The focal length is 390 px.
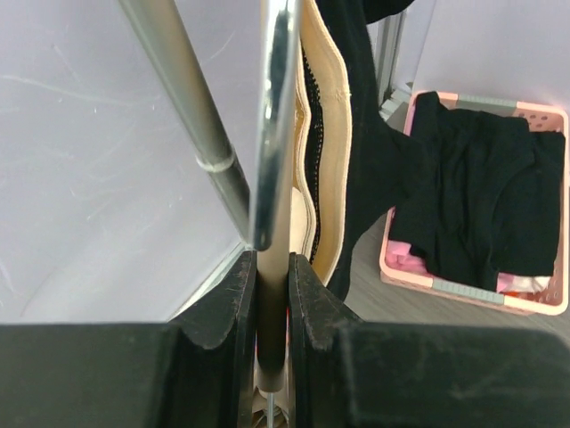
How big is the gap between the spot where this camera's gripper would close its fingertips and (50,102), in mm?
224

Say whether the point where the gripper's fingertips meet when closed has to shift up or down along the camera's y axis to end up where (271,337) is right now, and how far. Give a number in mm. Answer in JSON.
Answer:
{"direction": "down", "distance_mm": 20}

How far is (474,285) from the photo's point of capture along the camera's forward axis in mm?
466

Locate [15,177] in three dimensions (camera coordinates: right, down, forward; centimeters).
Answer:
(-20.2, -2.7, 28.0)

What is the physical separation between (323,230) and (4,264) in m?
0.30

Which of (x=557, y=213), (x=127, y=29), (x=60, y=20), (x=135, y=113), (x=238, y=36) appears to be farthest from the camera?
(x=557, y=213)

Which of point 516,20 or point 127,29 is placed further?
point 516,20

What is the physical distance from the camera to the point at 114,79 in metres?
0.30

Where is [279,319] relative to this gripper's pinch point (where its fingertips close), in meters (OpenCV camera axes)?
(0.005, 0.014, -0.029)

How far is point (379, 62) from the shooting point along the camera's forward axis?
0.66 metres

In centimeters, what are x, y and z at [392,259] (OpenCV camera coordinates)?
(13.4, 5.8, 48.7)

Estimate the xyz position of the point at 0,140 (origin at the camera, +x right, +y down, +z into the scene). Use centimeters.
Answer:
(-19.6, -5.0, 25.7)

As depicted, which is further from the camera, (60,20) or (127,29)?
(127,29)

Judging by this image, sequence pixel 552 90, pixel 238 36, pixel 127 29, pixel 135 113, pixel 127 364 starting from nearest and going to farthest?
pixel 127 364 → pixel 127 29 → pixel 135 113 → pixel 238 36 → pixel 552 90

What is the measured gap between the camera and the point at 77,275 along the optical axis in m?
0.39

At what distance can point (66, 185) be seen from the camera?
32.0cm

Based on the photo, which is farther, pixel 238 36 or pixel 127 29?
pixel 238 36

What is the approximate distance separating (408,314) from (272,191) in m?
0.47

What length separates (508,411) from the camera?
0.101 feet

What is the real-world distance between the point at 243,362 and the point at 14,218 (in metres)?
0.30

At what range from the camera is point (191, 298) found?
608mm

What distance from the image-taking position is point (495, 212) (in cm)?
48.8

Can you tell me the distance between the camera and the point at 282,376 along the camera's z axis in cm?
12.2

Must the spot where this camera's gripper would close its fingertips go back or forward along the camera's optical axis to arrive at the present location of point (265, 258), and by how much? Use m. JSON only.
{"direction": "back", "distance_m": 0.031}

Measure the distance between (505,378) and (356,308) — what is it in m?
0.53

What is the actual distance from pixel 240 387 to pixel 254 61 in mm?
392
